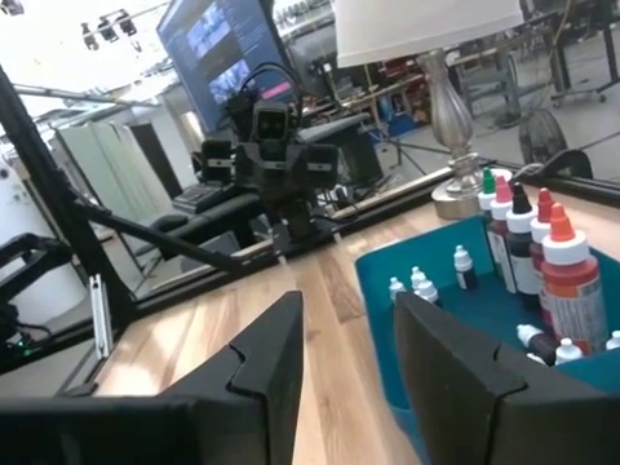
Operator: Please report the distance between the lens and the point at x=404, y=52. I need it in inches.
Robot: Roughly 20.1 inches.
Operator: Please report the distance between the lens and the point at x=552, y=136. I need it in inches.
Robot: Roughly 109.1 inches.
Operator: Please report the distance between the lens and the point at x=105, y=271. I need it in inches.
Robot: Roughly 29.1 inches.
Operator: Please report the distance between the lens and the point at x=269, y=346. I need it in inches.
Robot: Roughly 2.9 inches.
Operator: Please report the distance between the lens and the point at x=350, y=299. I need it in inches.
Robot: Roughly 21.3 inches.
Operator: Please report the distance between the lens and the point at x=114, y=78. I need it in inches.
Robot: Roughly 172.6 inches.
